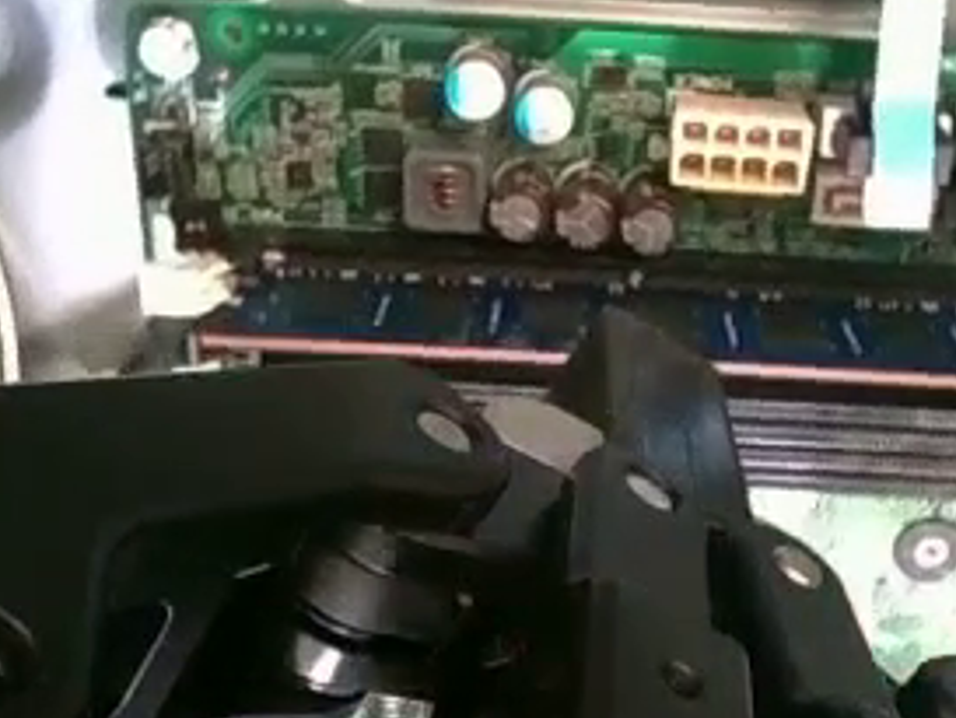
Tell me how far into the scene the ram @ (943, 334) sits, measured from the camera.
The camera is 0.185 m from the ram @ (943, 334).
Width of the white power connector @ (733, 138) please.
Probably around 0.013 m.
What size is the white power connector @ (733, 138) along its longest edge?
close to 0.019 m
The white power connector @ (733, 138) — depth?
I'd say 0.185 m.
